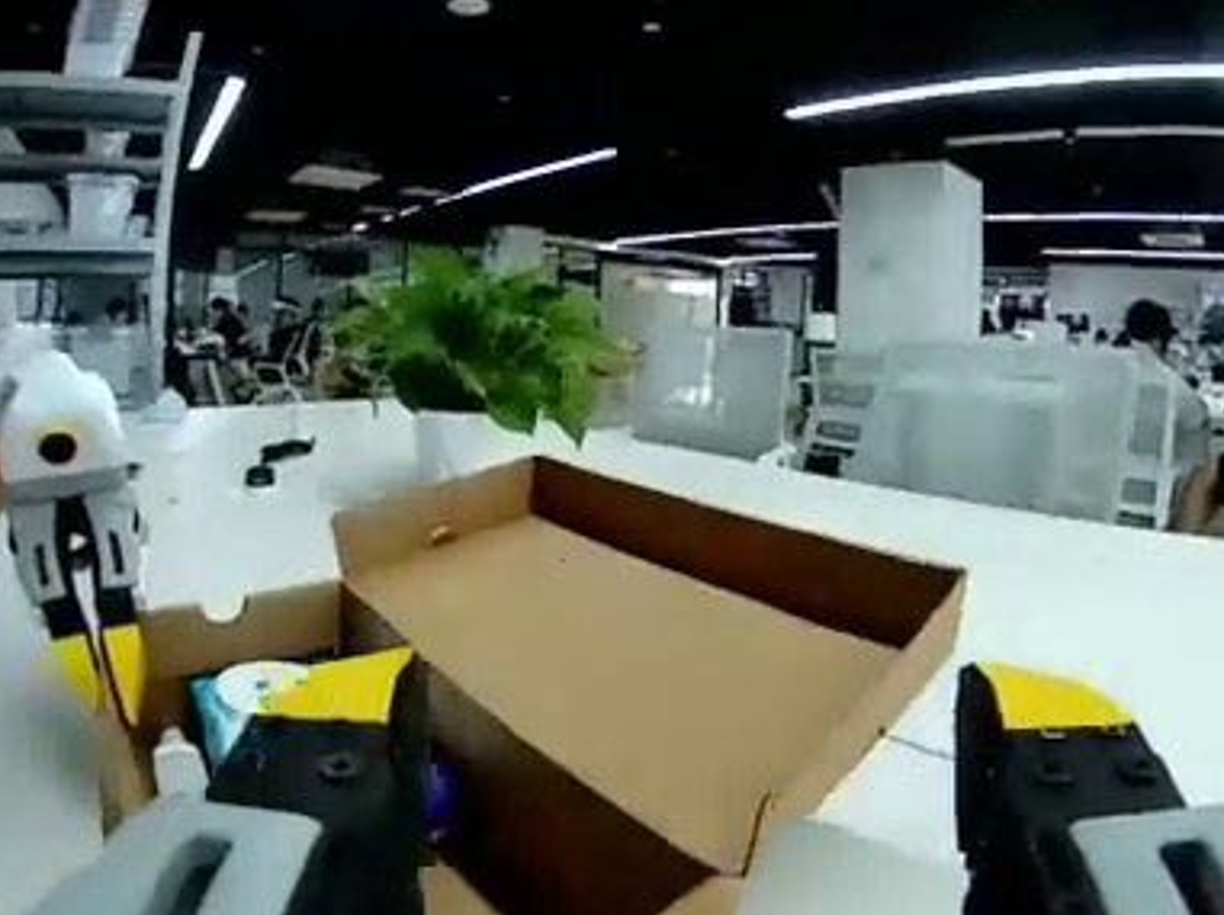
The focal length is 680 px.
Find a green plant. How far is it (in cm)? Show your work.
Location: (464, 338)
Endpoints: (462, 410), (492, 275)
Size in pixels = √((492 − 462)² + (410 − 275)²) = 138 px
Physical size ≈ 17.1 cm
Depth = focal length × physical size / size in pixels = 680 × 17.1 / 138 = 84.3 cm
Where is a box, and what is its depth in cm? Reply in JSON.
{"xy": [663, 672], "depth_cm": 26.7}
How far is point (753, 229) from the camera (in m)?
5.188
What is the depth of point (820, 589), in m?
0.302
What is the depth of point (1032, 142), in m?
4.184
